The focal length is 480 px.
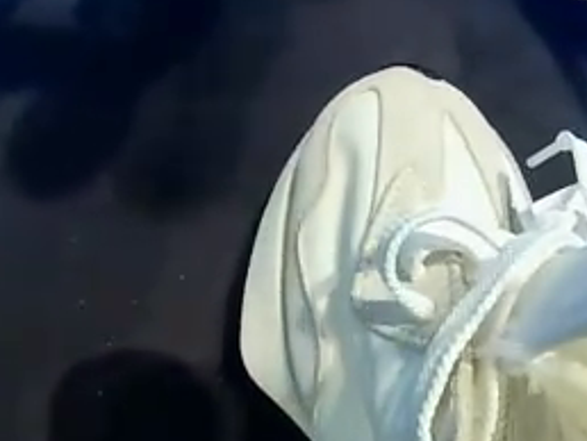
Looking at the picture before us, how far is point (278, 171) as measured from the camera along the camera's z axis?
232 millimetres

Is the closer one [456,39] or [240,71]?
[240,71]

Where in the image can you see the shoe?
(378,260)

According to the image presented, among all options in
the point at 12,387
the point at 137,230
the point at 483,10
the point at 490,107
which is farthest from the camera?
the point at 483,10

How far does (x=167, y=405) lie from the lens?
0.178 metres

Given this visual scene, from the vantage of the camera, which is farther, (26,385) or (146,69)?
(146,69)

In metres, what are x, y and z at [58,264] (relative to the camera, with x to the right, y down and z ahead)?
(-0.105, 0.013, 0.195)

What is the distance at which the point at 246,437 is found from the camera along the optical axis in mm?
178

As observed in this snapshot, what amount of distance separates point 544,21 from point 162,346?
1.247 ft

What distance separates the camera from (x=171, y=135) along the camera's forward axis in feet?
0.758

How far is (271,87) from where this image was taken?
0.833 ft

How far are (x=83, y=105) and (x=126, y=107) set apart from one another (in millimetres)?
25

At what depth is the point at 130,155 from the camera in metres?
0.223

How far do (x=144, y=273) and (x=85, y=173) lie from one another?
0.060 metres

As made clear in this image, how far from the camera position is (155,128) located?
9.10 inches

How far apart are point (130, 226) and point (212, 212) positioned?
0.038m

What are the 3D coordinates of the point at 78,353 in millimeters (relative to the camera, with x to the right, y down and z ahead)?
(-91, 48, 181)

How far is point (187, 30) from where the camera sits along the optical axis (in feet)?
0.862
